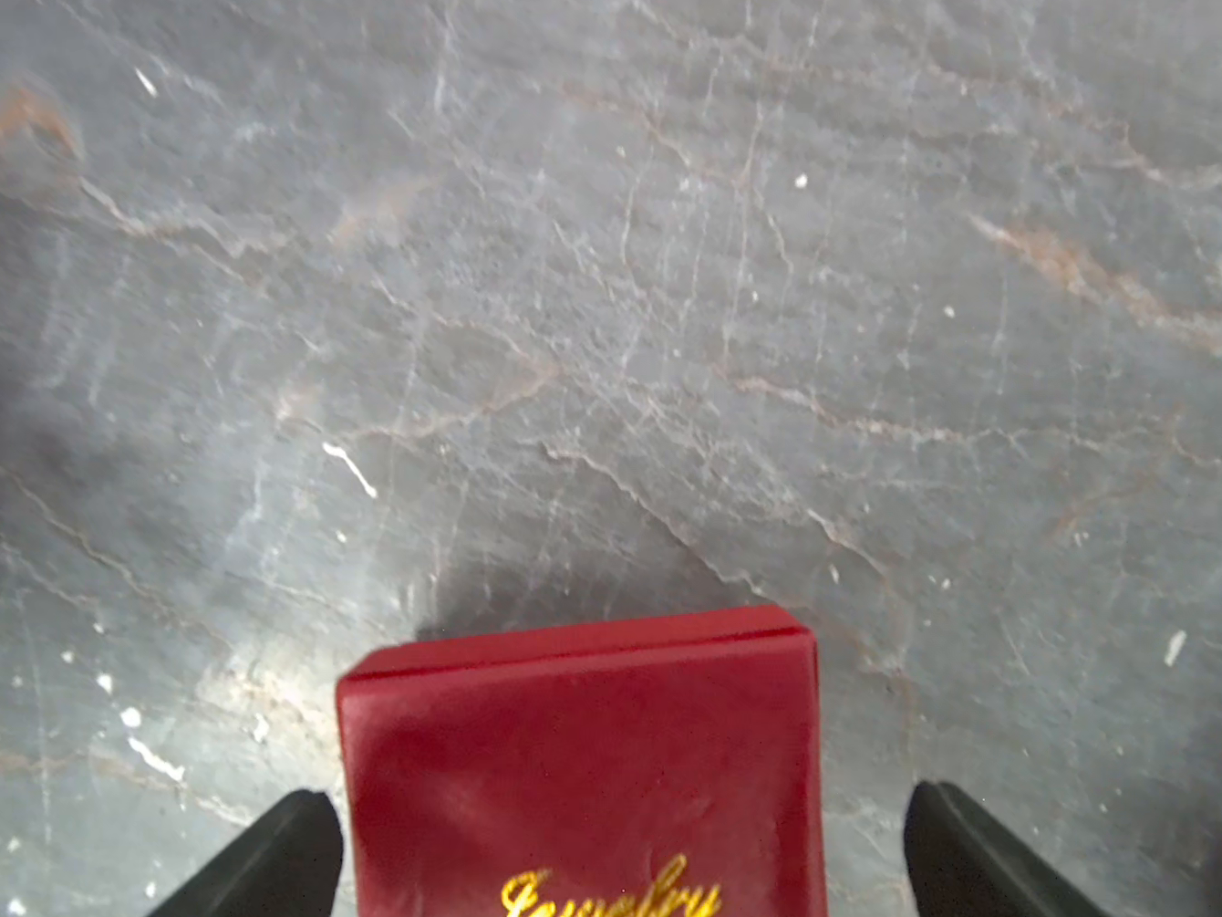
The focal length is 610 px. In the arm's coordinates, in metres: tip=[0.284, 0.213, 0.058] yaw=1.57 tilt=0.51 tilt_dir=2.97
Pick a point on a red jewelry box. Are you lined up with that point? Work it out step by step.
Red jewelry box: pixel (587, 772)
Going straight down, the gripper lands at: (620, 787)
Error right in the picture ≈ -0.006 m
Error up in the picture ≈ 0.002 m
Picture right, in the arm's axes = (cos(yaw), sin(yaw)) = (cos(1.57), sin(1.57)) = (0.001, 1.000)
Picture up, in the arm's axes = (-sin(yaw), cos(yaw)) = (-1.000, 0.001)
Move = error right × picture right + error up × picture up = -0.006 × (0.001, 1.000) + 0.002 × (-1.000, 0.001) = (-0.002, -0.006) m
Goal = tip + move = (0.284, 0.213) + (-0.002, -0.006) = (0.282, 0.207) m
Distance to move = √((-0.002)² + (-0.006)²) = 0.006 m
Lined up (within 0.02 m)? 0.006 < 0.02, so yes
